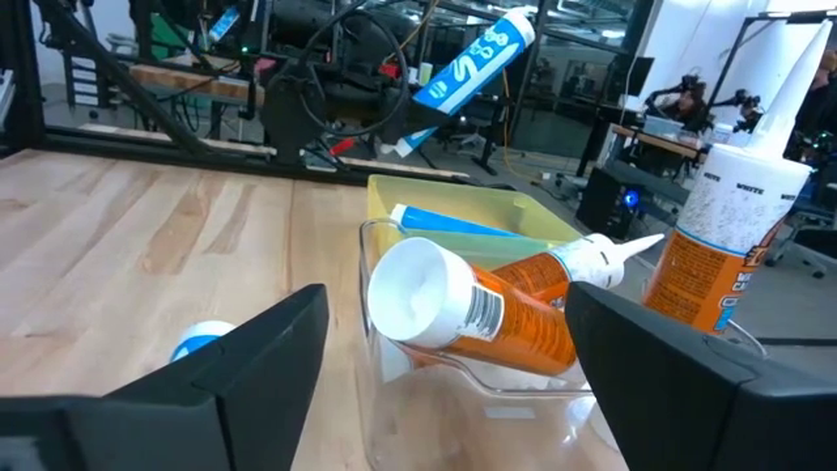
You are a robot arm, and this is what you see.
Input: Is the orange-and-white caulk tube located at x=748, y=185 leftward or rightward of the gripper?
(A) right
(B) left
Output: (A)
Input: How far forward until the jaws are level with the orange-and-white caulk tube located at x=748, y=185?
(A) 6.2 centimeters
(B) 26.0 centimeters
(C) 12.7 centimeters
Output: (C)
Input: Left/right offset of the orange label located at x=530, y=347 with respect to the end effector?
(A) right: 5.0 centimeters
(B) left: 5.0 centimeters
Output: (A)
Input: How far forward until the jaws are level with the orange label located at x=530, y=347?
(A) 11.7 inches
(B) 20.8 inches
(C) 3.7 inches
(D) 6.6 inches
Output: (C)
